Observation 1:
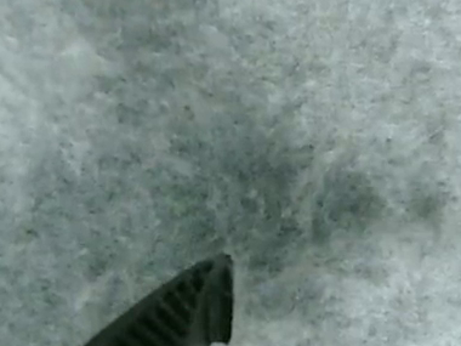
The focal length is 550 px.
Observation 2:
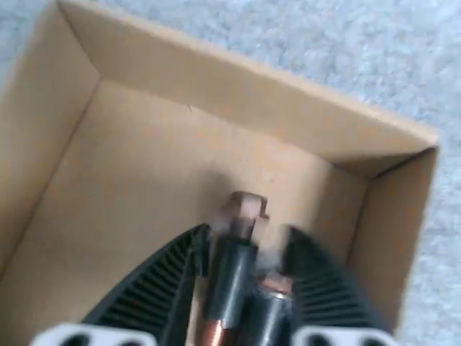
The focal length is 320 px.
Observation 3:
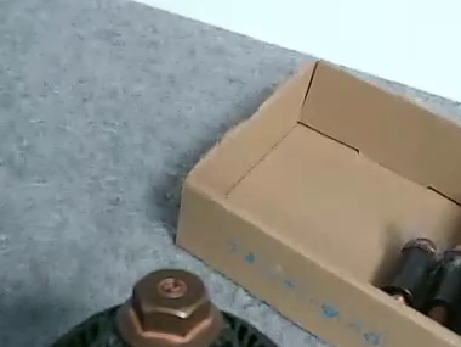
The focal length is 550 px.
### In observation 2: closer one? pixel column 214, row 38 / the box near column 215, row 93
the box near column 215, row 93

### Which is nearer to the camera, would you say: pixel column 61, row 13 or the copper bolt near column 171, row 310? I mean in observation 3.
the copper bolt near column 171, row 310

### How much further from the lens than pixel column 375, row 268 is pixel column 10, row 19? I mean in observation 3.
12.8 cm

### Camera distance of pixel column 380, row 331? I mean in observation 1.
15.2 cm

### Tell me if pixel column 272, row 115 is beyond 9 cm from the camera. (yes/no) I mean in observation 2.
yes

